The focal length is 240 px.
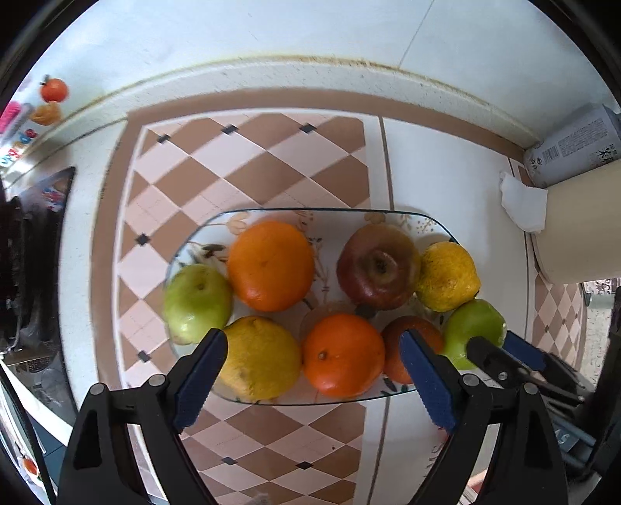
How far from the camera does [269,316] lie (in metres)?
0.195

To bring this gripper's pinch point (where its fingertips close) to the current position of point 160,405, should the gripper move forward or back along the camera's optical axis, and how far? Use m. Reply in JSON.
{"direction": "back", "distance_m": 0.074}

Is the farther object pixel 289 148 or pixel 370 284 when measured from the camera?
pixel 289 148

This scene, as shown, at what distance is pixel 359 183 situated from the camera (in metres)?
0.220

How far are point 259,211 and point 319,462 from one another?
0.261 m

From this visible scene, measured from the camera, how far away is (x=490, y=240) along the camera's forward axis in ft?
0.751

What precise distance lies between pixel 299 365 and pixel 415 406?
0.153m

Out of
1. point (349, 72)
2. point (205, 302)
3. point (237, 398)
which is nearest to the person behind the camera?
point (205, 302)

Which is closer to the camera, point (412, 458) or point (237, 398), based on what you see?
point (237, 398)

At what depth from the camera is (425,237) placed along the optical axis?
201mm

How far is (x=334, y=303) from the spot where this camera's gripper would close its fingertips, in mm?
72

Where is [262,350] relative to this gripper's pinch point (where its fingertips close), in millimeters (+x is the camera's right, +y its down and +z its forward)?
(-30, 19, 7)

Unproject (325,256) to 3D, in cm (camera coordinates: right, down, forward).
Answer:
(1.1, -0.6, 20.2)

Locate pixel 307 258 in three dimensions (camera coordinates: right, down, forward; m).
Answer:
(-0.003, -0.004, 0.161)

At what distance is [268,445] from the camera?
0.190 m

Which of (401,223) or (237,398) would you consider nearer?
(237,398)

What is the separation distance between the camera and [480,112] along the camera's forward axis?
0.215 metres

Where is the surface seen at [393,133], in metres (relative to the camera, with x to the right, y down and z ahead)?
(0.092, -0.147, 0.229)

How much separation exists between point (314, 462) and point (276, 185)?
291mm

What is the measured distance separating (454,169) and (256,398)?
1.002 ft

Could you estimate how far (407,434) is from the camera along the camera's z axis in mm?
201

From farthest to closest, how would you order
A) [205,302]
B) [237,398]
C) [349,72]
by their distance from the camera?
[349,72] → [237,398] → [205,302]

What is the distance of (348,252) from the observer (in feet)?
0.534

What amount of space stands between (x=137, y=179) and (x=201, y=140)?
8.6cm

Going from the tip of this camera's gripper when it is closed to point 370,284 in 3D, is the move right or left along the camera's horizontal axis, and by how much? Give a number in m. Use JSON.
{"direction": "right", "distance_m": 0.038}

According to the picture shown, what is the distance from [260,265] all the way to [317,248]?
0.067 meters

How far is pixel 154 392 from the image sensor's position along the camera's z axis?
2.39 inches
